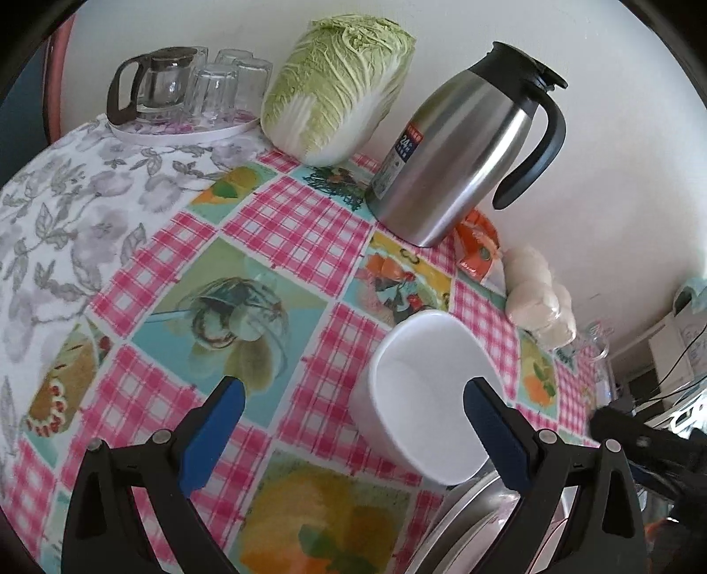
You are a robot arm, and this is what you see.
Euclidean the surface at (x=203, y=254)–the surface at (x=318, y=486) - 19.8 centimetres
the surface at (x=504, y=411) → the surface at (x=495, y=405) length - 0.5 centimetres
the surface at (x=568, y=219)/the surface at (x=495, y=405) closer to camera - the surface at (x=495, y=405)
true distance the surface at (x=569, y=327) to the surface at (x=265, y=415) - 40.9 centimetres
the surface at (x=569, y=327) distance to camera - 30.8 centimetres
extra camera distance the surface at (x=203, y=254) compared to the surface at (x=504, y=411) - 11.8 centimetres
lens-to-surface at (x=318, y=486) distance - 15.2 centimetres
